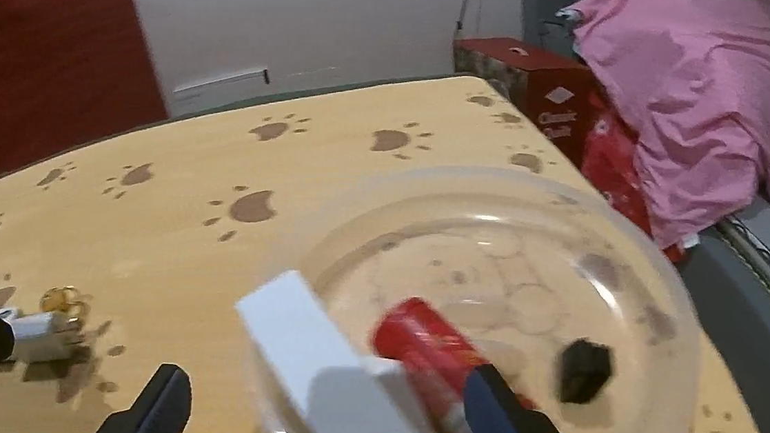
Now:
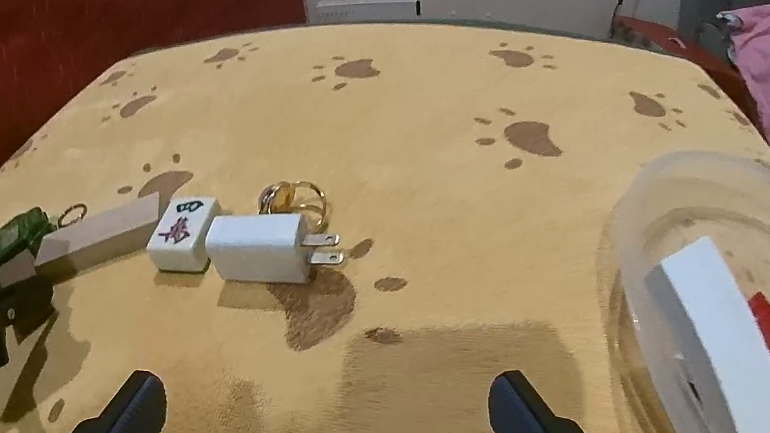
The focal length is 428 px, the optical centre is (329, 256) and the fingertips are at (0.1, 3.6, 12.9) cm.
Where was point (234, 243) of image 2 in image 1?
[25, 337]
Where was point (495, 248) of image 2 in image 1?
[191, 311]
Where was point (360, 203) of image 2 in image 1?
[110, 293]
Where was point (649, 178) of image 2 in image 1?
[327, 217]
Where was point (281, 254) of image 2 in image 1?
[50, 341]
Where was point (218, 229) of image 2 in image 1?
[16, 329]
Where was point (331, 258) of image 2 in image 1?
[80, 339]
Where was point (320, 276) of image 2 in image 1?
[78, 352]
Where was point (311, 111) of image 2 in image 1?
[96, 221]
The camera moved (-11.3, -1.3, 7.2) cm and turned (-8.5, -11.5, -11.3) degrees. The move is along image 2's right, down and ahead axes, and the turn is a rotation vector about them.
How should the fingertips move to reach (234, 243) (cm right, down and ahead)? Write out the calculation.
Match in image 1: (25, 337)
Lens distortion: too large to triangulate
Depth by eye ≈ 18.0 cm
Right of the camera = (x − centre x) × depth ÷ focal length = (234 − 329) × 18.0 ÷ 428 = -4.0 cm
Down from the camera = (y − centre y) × depth ÷ focal length = (243 − 256) × 18.0 ÷ 428 = -0.5 cm
From the fingertips = (right, down, depth) − fingertips = (-4.0, -0.5, 18.0) − (0.1, 3.6, 12.9) = (-4.1, -4.1, 5.1) cm
Would the fingertips close on that exact spot? no
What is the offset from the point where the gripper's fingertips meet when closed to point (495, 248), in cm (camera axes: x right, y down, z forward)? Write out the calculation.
Match in image 1: (191, 311)
Lens distortion: too large to triangulate
Depth by eye ≈ 19.2 cm
Right of the camera ≈ 7.9 cm
Down from the camera ≈ -0.4 cm
From the fingertips = (right, down, depth) − fingertips = (7.9, -0.4, 19.2) − (0.1, 3.6, 12.9) = (7.8, -4.0, 6.3) cm
Would the fingertips close on that exact spot? no
